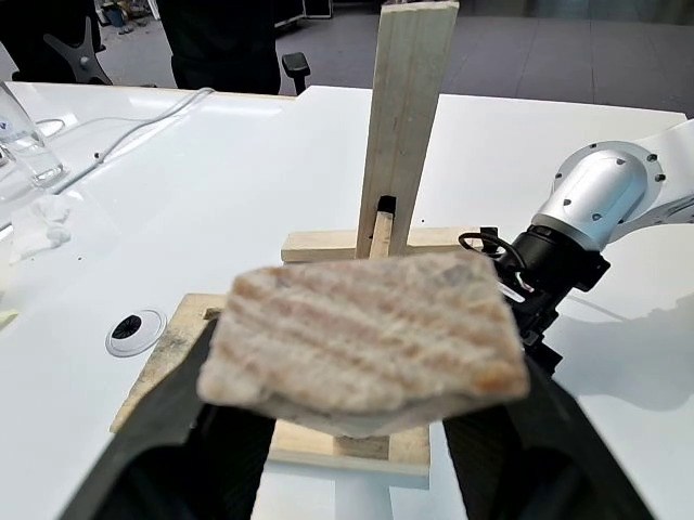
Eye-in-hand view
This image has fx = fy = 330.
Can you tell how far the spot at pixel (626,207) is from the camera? It's roughly 20.6 centimetres from the lens.
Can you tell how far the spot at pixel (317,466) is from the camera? It's roughly 21.3 centimetres from the lens.
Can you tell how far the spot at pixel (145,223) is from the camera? It's roughly 38.5 centimetres from the lens.
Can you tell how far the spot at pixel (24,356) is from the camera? It's roughly 27.8 centimetres from the lens.
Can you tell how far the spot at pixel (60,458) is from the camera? It's roughly 22.5 centimetres from the lens.
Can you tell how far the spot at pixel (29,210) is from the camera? It's roughly 41.1 centimetres from the lens.
